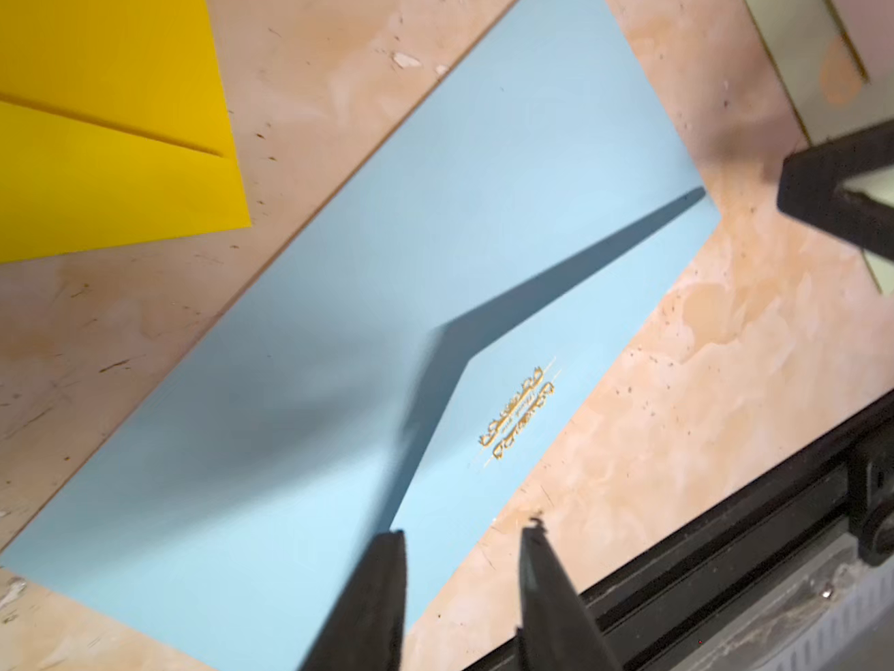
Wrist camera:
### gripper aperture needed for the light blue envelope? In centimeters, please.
11.0

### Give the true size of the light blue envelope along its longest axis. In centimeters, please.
22.2

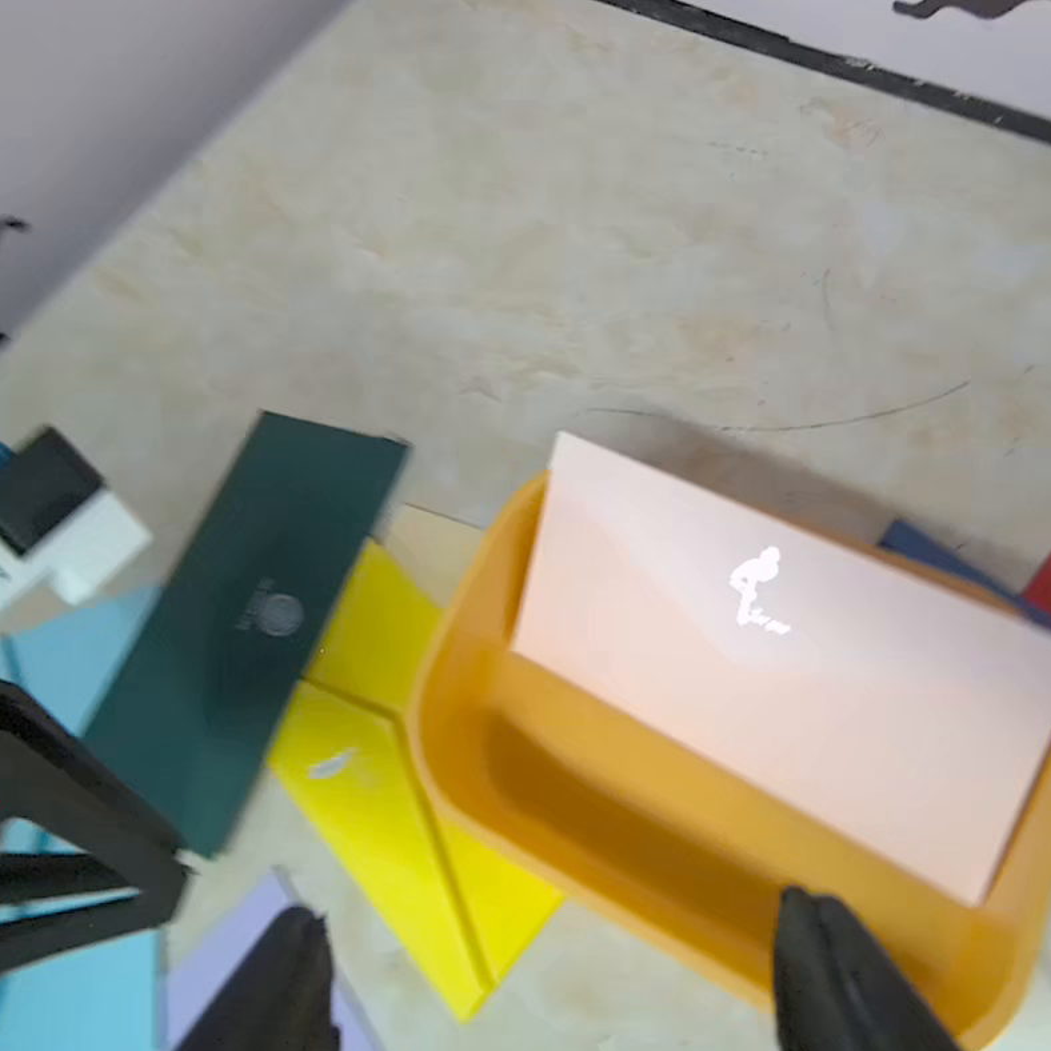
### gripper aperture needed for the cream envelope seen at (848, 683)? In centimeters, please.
10.9

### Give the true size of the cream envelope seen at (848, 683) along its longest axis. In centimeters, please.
21.8

